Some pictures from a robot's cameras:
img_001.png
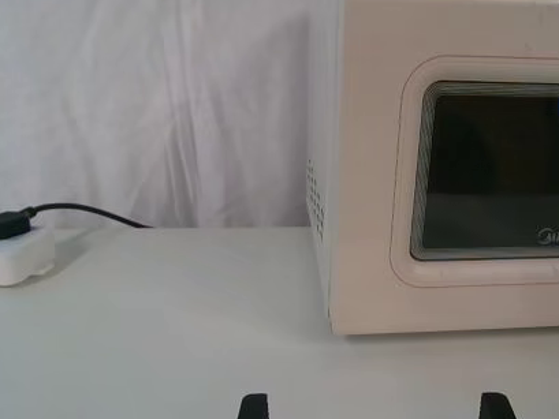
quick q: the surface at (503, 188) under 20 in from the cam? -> yes
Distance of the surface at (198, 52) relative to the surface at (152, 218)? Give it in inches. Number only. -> 8
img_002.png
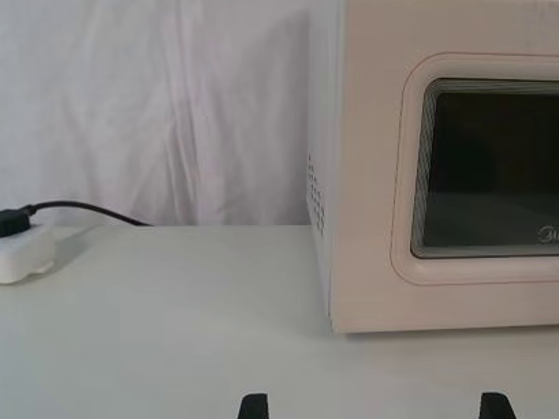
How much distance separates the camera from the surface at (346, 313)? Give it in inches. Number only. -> 15
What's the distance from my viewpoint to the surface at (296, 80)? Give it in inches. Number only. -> 25
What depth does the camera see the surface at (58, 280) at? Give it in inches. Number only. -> 20
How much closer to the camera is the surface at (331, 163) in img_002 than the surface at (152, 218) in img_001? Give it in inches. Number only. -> 14
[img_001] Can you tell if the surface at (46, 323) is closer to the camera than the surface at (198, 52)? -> yes
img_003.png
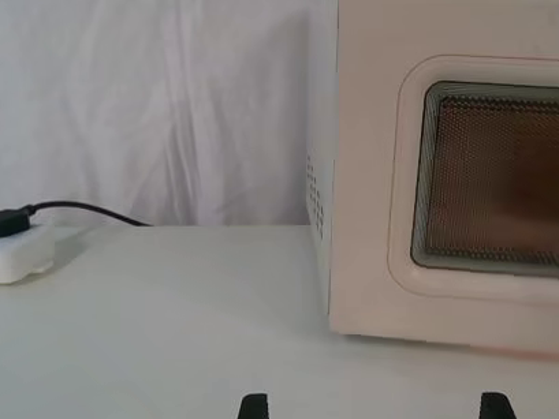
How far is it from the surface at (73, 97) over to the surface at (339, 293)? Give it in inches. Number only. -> 17
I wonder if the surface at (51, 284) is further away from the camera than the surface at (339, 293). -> yes
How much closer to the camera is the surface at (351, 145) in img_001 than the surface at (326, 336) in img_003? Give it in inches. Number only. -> 3
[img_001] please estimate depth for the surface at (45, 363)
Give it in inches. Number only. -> 16
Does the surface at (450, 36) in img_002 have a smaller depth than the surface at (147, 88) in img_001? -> yes
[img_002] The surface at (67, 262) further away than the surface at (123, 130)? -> no
